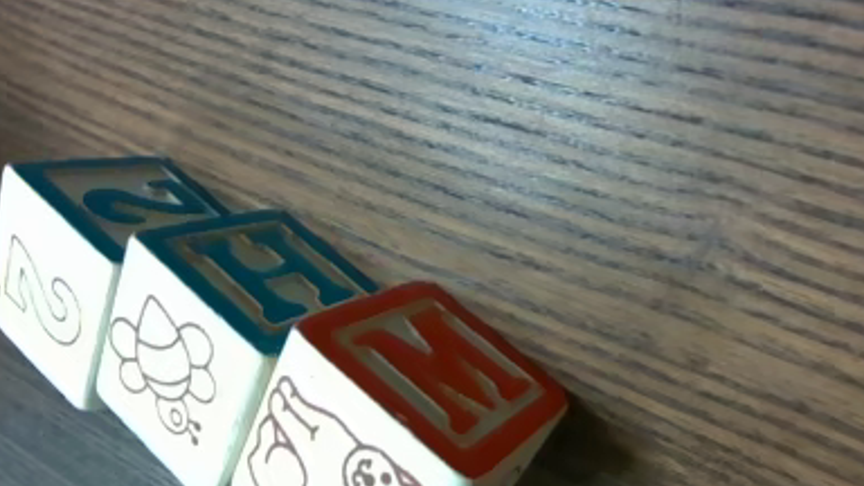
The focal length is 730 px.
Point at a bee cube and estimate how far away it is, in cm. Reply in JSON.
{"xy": [232, 275], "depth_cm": 10.2}
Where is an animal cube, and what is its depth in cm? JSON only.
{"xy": [408, 415], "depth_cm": 8.3}
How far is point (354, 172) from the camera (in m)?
0.115
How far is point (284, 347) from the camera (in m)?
0.094
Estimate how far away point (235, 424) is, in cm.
9.6
